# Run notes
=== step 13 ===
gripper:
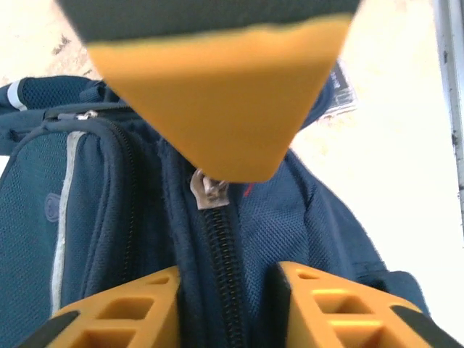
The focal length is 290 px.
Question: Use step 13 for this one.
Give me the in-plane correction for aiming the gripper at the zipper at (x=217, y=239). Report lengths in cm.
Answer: left: 0.5, up: 1.9

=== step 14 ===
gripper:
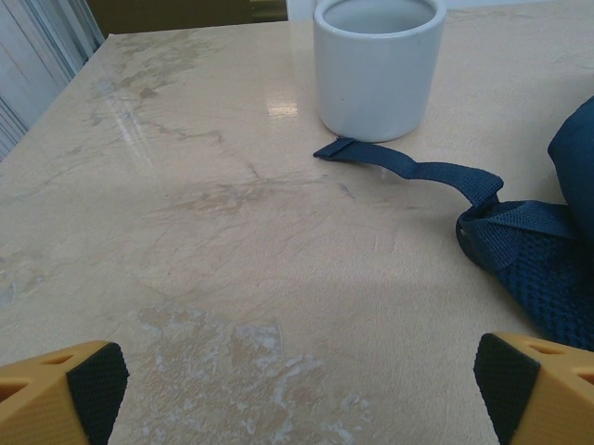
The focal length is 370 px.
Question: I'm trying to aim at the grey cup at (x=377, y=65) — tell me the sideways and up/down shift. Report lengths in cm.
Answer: right: 4.4, up: 6.1

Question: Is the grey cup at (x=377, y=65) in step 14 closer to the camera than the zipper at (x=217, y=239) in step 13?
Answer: No

